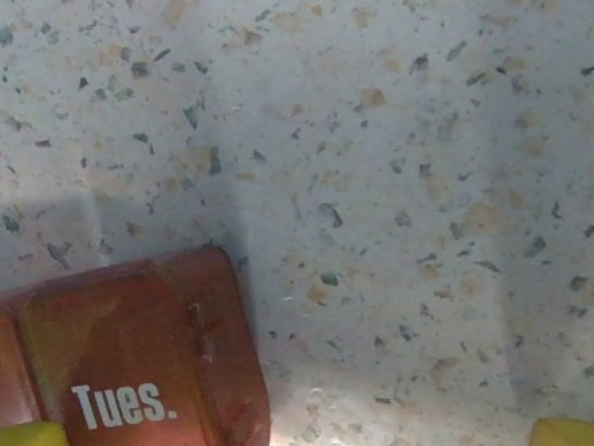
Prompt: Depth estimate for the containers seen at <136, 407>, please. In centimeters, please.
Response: roughly 8.7 cm

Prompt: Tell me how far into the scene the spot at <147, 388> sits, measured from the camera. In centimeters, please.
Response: roughly 8.6 cm

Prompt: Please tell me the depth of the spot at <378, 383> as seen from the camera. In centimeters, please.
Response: roughly 10.2 cm

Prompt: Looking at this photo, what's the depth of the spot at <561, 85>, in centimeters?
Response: roughly 8.8 cm

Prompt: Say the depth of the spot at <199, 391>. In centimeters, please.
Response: roughly 8.5 cm

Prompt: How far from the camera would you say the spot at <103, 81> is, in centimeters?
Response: roughly 10.9 cm

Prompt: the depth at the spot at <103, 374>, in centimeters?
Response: roughly 8.8 cm

